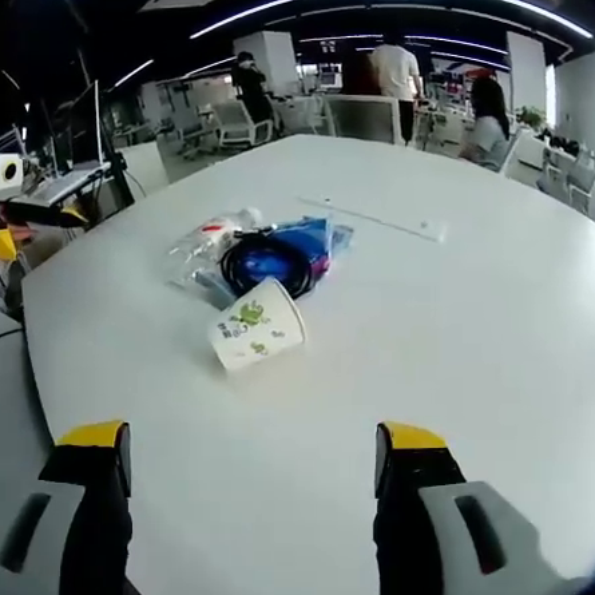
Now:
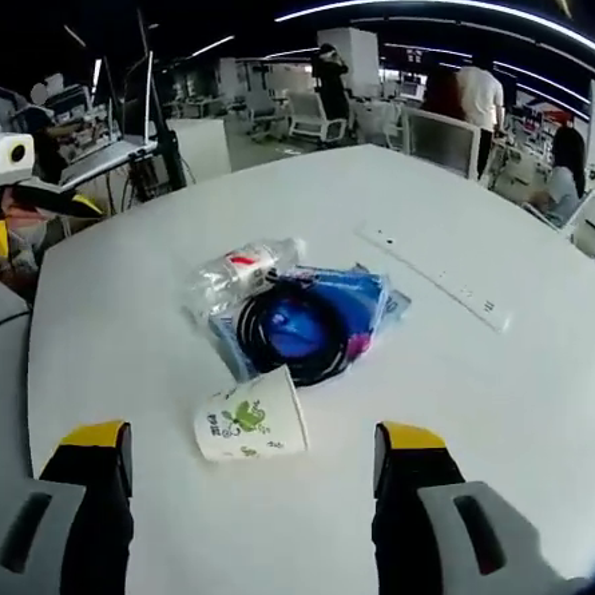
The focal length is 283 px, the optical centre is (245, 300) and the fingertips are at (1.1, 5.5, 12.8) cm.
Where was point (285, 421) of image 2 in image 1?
[281, 312]
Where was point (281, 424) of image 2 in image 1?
[278, 315]
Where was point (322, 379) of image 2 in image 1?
[298, 296]
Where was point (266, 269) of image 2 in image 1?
[232, 232]
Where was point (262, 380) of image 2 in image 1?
[254, 289]
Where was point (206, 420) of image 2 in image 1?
[217, 329]
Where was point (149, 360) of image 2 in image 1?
[148, 324]
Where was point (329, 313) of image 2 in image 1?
[290, 252]
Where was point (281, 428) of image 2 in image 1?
[279, 318]
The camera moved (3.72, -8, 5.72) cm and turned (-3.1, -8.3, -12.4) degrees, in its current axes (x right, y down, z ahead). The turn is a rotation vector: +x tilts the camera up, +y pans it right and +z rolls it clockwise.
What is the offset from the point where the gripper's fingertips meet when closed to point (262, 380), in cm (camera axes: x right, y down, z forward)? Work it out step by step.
Match in image 1: (254, 289)
Lens distortion: small
Without the rotation = (254, 289) rotated by (3.1, 8.3, 12.4) degrees = (299, 280)
Shift in y = 280 - 380 = -100 px
Pixels from centre = 280 - 300 = -20 px
Depth = (focal length * move down - pixels from centre * move ahead) / shift = (283 * (-8) - (-20) * 5.72) / (-100) = (-2264 - (-114.4)) / (-100) = -2149.6 / (-100) = 21.5 cm
Right of the camera = (x - centre x) * depth / focal length = (262 - 245) * 21.5 / 283 = 1.3 cm
Down from the camera = (y - centre y) * depth / focal length = (380 - 300) * 21.5 / 283 = 6.1 cm
Offset = (right, down, depth) - fingertips = (1.3, 6.1, 21.5) - (1.1, 5.5, 12.8) = (0.2, 0.6, 8.7) cm
Would closing now pinch that exact spot? no
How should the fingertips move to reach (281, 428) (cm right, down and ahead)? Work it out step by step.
Match in image 1: (279, 318)
Lens distortion: too large to triangulate
Estimated depth ≈ 18.5 cm
Right of the camera ≈ 2.5 cm
Down from the camera ≈ 9.1 cm
Offset = (right, down, depth) - fingertips = (2.5, 9.1, 18.5) - (1.1, 5.5, 12.8) = (1.4, 3.6, 5.7) cm
Would closing now pinch that exact spot? no
